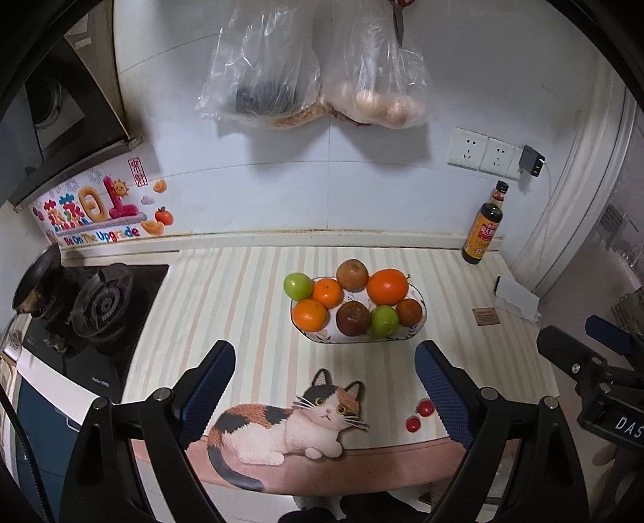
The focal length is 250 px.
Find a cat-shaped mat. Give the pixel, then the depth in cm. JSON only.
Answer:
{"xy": [290, 426], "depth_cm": 34.5}

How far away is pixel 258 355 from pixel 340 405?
17.6 cm

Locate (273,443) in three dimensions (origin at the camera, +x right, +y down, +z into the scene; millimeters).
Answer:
(-81, 275, 324)

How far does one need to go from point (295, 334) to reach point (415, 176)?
41.9 centimetres

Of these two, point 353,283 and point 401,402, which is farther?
point 353,283

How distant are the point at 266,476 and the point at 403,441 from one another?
229 mm

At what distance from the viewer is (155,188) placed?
481mm

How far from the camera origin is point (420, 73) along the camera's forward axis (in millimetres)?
256

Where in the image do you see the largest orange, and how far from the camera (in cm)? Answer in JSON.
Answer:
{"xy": [387, 286], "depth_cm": 45.0}

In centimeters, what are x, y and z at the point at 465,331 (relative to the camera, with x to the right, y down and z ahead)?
(30.5, 12.4, 45.9)

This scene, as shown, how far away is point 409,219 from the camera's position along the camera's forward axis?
0.57 meters

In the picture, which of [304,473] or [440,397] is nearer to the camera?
[440,397]

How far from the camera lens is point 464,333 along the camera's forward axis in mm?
456

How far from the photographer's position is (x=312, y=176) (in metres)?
0.49

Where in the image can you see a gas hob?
(93, 309)

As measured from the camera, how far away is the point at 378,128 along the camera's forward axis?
40.5 cm

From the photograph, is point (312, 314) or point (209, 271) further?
point (209, 271)

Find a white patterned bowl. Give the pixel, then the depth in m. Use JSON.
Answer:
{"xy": [322, 337], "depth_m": 0.442}

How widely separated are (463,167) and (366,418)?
547 millimetres

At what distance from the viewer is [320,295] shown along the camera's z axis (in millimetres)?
467

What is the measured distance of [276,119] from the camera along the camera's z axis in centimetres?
33.6
